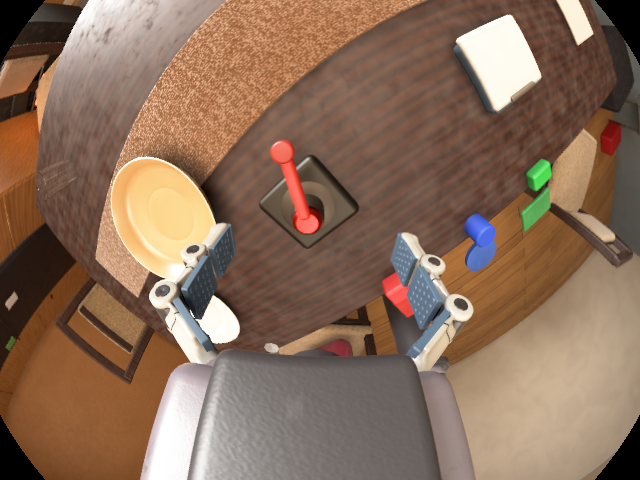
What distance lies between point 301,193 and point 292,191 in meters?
0.01

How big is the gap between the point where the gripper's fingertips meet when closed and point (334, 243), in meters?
0.28

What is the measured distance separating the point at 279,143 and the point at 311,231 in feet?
0.44

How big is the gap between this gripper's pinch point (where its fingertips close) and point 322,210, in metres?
0.19

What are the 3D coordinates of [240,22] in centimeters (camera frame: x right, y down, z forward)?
(-11.8, -32.4, 19.6)

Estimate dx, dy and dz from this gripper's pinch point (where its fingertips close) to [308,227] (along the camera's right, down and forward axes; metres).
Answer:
(-0.013, -0.019, 0.177)

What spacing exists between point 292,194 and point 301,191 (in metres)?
0.01

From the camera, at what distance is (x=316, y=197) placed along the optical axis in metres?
0.34

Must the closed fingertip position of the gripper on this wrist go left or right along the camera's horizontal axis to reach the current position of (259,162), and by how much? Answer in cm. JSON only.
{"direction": "left", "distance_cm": 9.4}

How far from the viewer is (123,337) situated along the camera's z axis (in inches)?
27.37

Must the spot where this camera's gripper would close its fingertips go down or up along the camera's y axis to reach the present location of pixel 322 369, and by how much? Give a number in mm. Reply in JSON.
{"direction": "down", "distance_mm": 16}

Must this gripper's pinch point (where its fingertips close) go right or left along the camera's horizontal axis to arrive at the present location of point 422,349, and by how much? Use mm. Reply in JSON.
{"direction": "right", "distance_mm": 40}

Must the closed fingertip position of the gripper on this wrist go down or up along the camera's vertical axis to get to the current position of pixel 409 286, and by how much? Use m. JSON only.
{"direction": "down", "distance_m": 0.025}

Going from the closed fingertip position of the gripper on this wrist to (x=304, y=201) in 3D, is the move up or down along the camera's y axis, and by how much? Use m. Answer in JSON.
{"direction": "up", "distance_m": 0.053}

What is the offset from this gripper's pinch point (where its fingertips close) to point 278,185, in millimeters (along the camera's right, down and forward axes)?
(-63, -89, 201)

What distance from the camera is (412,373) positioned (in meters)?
0.03

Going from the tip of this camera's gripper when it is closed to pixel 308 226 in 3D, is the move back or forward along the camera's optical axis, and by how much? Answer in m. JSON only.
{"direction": "forward", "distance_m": 0.176}

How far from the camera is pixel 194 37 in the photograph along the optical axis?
198 mm

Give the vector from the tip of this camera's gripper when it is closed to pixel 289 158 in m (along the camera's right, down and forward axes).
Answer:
(-0.034, -0.101, 0.114)

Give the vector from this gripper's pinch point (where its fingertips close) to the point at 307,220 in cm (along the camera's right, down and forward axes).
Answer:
(-1.4, -2.9, 17.1)
